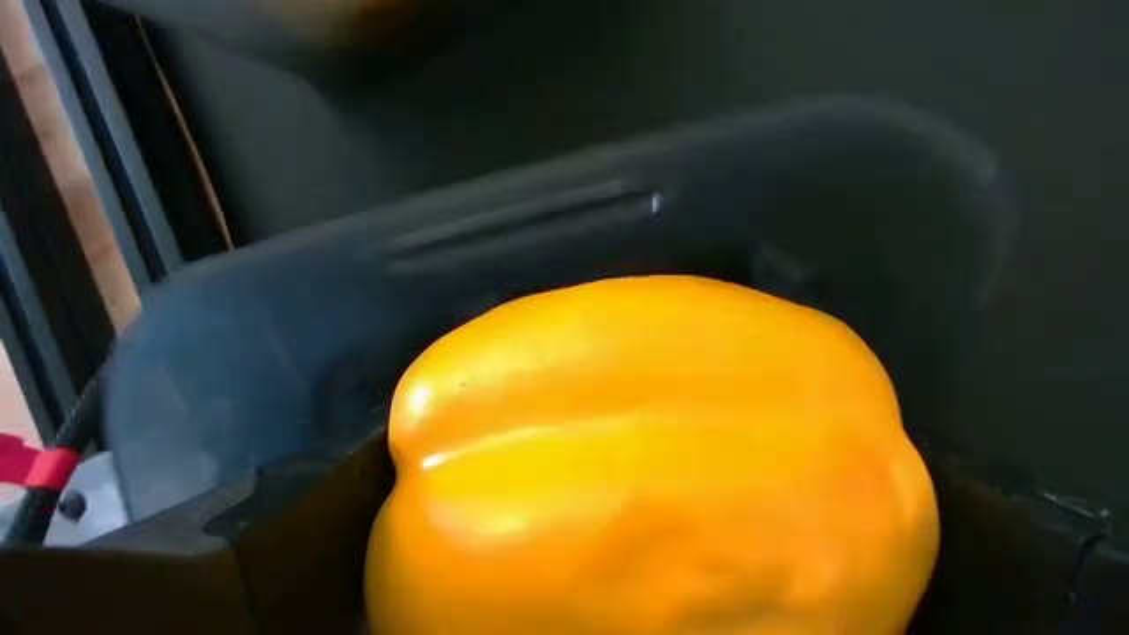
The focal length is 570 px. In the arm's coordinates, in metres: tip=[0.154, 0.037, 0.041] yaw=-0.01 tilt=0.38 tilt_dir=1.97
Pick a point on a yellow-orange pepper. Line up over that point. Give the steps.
Yellow-orange pepper: at (651, 468)
Spot straight below the gripper: (622, 423)
Error right in the picture ≈ 0.006 m
Error up in the picture ≈ 0.002 m
Picture right, in the arm's axes = (cos(yaw), sin(yaw)) = (cos(-0.01), sin(-0.01)) = (1.000, -0.010)
Picture up, in the arm's axes = (-sin(yaw), cos(yaw)) = (0.010, 1.000)
Move = error right · picture right + error up · picture up = 0.006 · (1.000, -0.010) + 0.002 · (0.010, 1.000) = (0.006, 0.002) m
Goal = tip + move = (0.154, 0.037) + (0.006, 0.002) = (0.160, 0.039) m
Length of the move = √(0.006² + 0.002²) = 0.006 m
Lined up to begin with (within 0.02 m)? 0.006 < 0.02, so yes
